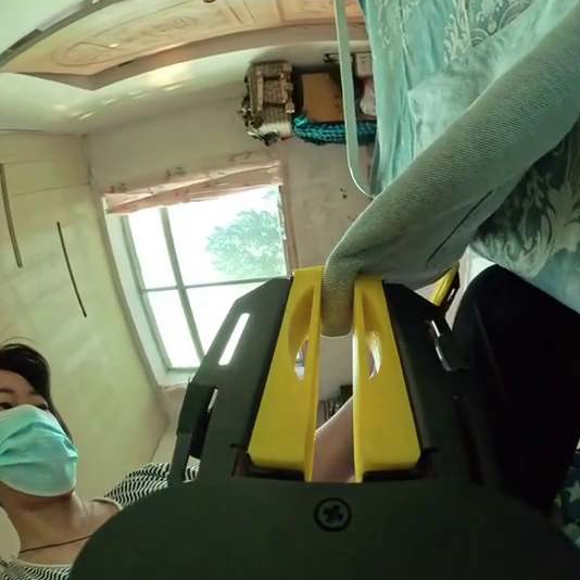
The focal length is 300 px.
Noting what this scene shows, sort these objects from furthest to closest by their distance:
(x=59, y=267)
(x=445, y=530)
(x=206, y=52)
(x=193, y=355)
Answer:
(x=193, y=355) > (x=59, y=267) > (x=206, y=52) > (x=445, y=530)

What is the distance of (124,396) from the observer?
13.710ft

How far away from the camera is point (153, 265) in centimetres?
442.5

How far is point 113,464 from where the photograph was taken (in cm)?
361.1

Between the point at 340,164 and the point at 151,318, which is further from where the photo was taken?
the point at 151,318

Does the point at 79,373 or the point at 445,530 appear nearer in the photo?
the point at 445,530

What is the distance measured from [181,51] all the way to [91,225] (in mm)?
2774

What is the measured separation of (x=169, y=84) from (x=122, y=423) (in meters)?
4.45

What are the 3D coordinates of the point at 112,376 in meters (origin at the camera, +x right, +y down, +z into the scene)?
(-2.618, 1.247, 3.997)

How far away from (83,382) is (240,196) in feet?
10.43

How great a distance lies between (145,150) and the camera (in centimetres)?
345.5

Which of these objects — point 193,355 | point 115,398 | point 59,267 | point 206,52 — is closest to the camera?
point 206,52

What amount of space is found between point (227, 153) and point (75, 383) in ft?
11.20

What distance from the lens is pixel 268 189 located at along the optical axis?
3676mm

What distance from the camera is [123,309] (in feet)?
14.52

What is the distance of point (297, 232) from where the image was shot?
377.5cm

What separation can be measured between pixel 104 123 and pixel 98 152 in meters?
0.45

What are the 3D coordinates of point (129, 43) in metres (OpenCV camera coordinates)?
(-1.196, -1.680, 1.568)

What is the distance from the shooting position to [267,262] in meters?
4.16

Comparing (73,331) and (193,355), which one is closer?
(73,331)

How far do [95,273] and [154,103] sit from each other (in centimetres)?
235.7

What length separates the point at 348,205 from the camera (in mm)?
3577

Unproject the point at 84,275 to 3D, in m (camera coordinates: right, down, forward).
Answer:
(-2.783, -0.174, 3.631)
